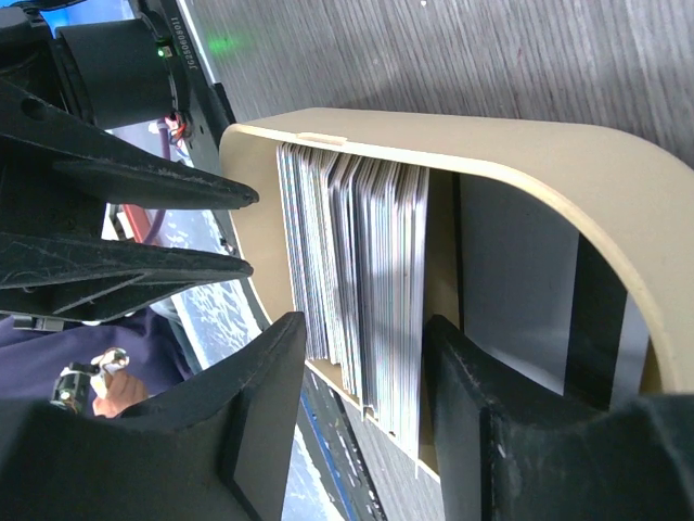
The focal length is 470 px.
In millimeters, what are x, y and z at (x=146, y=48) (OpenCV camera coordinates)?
(-123, -131, 295)

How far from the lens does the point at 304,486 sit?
499 mm

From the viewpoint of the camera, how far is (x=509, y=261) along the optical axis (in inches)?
5.12

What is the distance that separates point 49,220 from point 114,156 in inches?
1.85

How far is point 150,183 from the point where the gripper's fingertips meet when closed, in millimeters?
98

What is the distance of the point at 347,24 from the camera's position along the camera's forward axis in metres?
0.167

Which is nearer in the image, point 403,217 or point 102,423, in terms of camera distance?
point 102,423

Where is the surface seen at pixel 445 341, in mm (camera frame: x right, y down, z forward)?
(24, 20, 113)

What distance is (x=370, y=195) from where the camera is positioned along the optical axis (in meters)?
0.128

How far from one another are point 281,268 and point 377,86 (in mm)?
99

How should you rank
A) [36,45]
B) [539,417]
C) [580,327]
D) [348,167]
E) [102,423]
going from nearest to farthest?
[102,423] < [539,417] < [580,327] < [348,167] < [36,45]

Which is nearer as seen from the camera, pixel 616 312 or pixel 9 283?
pixel 616 312

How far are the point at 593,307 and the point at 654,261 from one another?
0.048 m

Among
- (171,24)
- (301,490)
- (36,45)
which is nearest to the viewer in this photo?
(36,45)

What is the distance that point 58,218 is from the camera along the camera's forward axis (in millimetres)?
199

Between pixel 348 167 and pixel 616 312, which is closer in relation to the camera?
pixel 616 312

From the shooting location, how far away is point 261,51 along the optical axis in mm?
229

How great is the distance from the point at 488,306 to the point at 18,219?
176 millimetres

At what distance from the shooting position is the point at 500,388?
0.273 ft

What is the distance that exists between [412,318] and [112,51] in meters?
0.263

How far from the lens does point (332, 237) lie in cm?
14.5

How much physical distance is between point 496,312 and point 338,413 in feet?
0.711

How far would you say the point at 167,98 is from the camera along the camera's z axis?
1.021 ft

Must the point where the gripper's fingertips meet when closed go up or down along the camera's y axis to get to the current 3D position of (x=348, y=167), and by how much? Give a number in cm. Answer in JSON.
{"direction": "up", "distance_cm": 4.7}

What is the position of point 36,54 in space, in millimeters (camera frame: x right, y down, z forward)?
(-166, -110, 259)

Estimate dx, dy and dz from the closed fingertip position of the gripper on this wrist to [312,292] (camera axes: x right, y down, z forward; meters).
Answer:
(-0.017, -0.008, 0.023)

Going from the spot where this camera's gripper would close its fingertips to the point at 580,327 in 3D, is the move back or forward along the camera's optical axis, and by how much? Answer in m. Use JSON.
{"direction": "back", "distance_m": 0.034}
